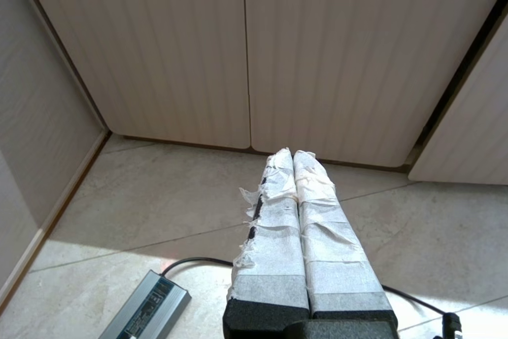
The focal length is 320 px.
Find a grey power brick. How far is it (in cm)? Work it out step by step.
Location: (144, 315)
Opposite edges: (123, 304), (166, 336)
Span in pixels = √((166 − 123)² + (336 − 304)²) = 54 px
Actual span ≈ 11.2 cm
Distance from the camera = focal length × actual span / span in pixels = 320 × 11.2 / 54 = 66.4 cm
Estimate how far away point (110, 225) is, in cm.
85.5
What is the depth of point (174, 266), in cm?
78.5
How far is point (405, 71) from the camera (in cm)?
66.0
